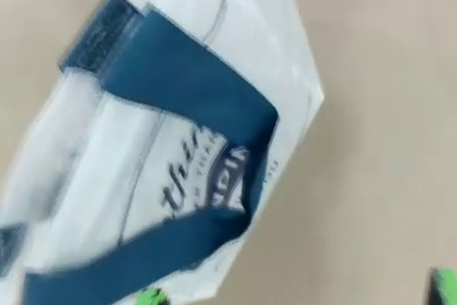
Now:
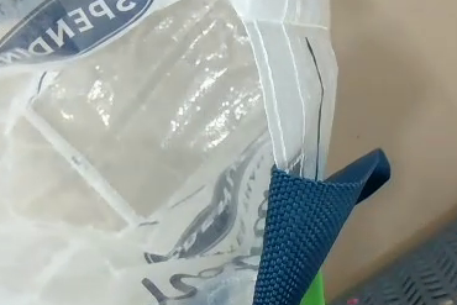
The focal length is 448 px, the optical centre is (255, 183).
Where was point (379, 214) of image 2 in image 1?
[394, 223]
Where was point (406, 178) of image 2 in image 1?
[406, 187]
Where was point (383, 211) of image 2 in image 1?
[396, 220]
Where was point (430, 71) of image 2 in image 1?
[398, 96]
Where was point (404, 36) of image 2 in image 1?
[369, 75]
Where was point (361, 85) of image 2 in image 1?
[348, 127]
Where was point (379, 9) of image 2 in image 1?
[343, 60]
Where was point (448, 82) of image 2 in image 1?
[415, 99]
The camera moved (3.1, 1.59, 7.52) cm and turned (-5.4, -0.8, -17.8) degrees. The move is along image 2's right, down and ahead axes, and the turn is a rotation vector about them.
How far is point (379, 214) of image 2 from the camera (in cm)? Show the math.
Same point in image 1: (394, 223)
Lens distortion: too large to triangulate
Estimated depth ≈ 38.4 cm
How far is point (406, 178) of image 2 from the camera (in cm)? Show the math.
Same point in image 1: (406, 187)
Lens distortion: too large to triangulate
Estimated depth ≈ 37.7 cm
